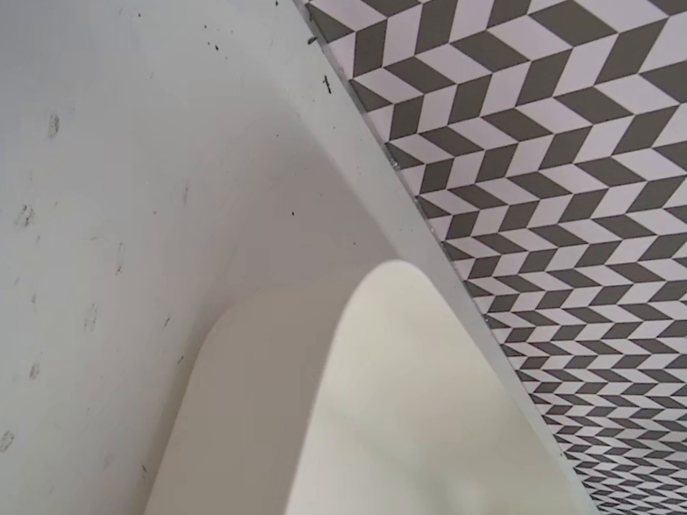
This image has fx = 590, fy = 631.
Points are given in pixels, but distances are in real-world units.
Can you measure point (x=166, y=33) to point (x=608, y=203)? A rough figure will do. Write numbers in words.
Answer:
Twelve inches
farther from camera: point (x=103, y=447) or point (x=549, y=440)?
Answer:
Point (x=549, y=440)
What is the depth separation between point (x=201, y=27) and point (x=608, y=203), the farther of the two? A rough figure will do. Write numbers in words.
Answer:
Six inches
